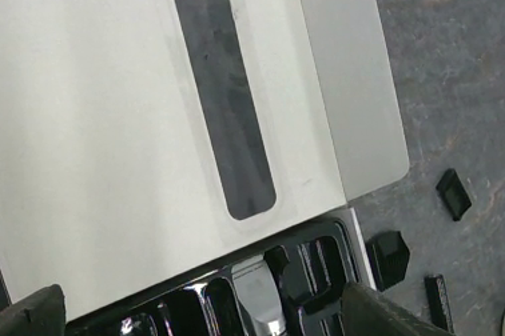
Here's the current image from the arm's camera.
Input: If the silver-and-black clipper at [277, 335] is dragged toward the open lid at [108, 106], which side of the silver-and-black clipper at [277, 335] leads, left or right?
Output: Left
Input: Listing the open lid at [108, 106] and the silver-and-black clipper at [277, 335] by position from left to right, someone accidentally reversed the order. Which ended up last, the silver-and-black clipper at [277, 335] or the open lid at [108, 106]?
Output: The open lid
